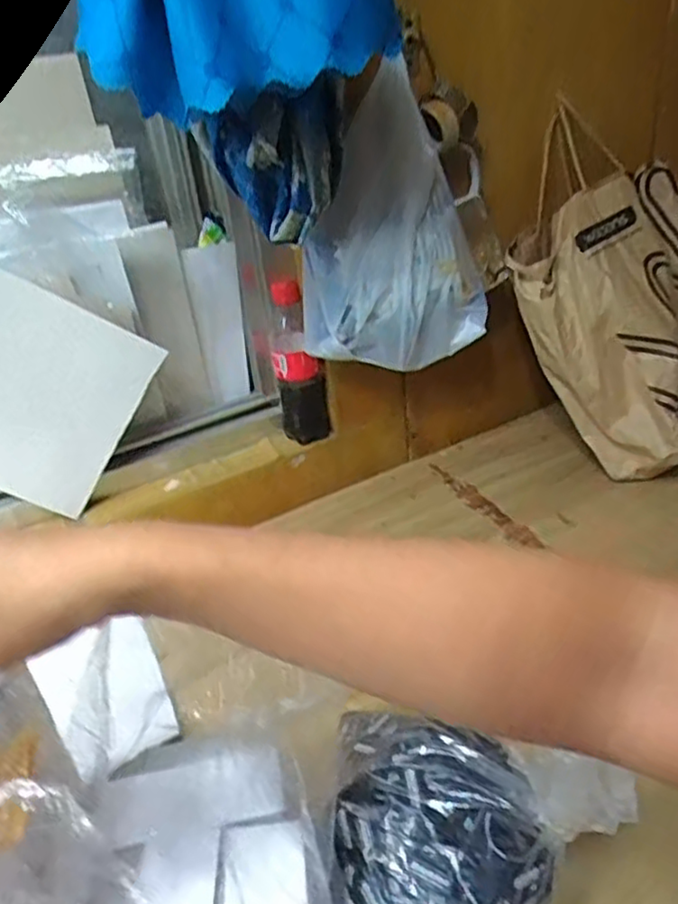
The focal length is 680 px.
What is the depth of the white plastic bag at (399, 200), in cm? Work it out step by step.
Edges: (380, 61), (477, 340)
Physical size ≈ 29.4 cm
Size in the image = √((477 − 380)² + (340 − 61)²) = 295 px
Depth = focal length × physical size / size in the image = 680 × 29.4 / 295 = 67.8 cm
